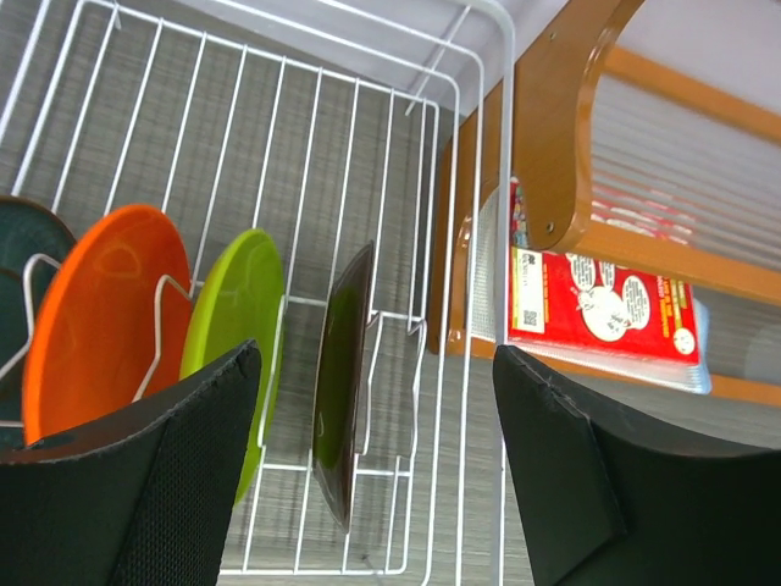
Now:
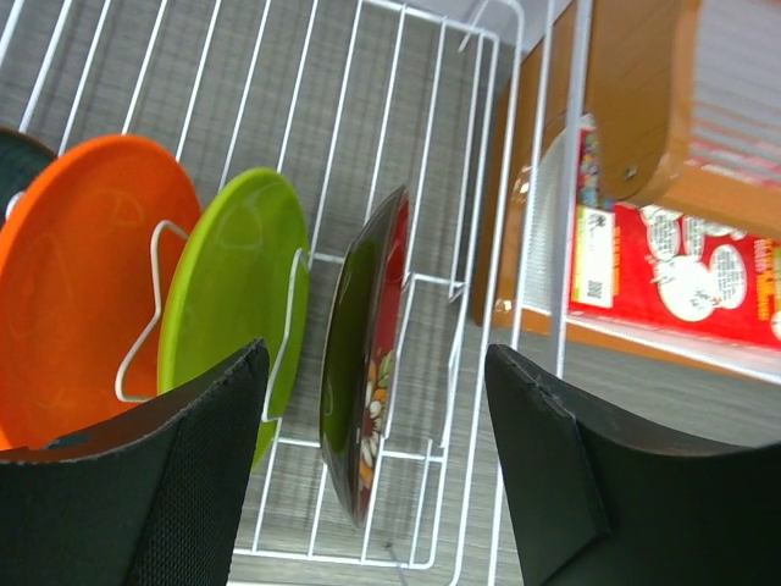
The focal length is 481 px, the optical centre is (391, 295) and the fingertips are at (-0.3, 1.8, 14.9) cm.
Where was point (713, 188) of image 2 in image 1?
[615, 239]
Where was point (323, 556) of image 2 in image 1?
[308, 570]
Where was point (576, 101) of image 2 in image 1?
[507, 163]
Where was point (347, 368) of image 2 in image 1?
[339, 392]
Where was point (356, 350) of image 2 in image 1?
[347, 376]
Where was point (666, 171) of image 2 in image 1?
[577, 227]
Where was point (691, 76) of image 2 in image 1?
[589, 151]
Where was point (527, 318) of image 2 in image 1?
[476, 345]
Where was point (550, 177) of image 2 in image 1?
[488, 223]
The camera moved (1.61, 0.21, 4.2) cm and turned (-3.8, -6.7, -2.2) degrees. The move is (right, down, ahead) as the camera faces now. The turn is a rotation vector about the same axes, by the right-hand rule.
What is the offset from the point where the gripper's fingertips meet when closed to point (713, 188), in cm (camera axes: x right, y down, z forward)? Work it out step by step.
Match in image 1: (615, 239)
Lens distortion: small, but there's too little parallax to triangulate reliably
Depth by eye ≈ 19.5 cm
Right of the camera ≈ 13.2 cm
Down from the camera ≈ -4.4 cm
Offset = (right, down, depth) - fingertips = (13.2, -4.4, 19.5) - (-0.3, 1.8, 14.9) = (13.5, -6.2, 4.6) cm
Would the fingertips close on that exact spot? no
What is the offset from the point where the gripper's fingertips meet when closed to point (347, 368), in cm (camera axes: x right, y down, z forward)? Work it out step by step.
Match in image 1: (339, 392)
Lens distortion: small
With the camera's turn undone = (339, 392) rotated by (3.8, 6.7, 2.2) degrees = (393, 358)
Disparity in x = 393 - 347 = 46 px
Pixels from centre = 393 - 391 = 2 px
Depth = (focal length * move right - pixels from centre * move ahead) / disparity = (481 * 1.61 - 2 * 4.2) / 46 = (774.41 - 8.4) / 46 = 766.01 / 46 = 16.7 cm
Right of the camera = (x - centre x) * depth / focal length = (347 - 391) * 16.7 / 481 = -1.5 cm
Down from the camera = (y - centre y) * depth / focal length = (368 - 295) * 16.7 / 481 = 2.5 cm
Offset = (right, down, depth) - fingertips = (-1.5, 2.5, 16.7) - (-0.3, 1.8, 14.9) = (-1.2, 0.7, 1.8) cm
Would the fingertips close on that exact spot? no
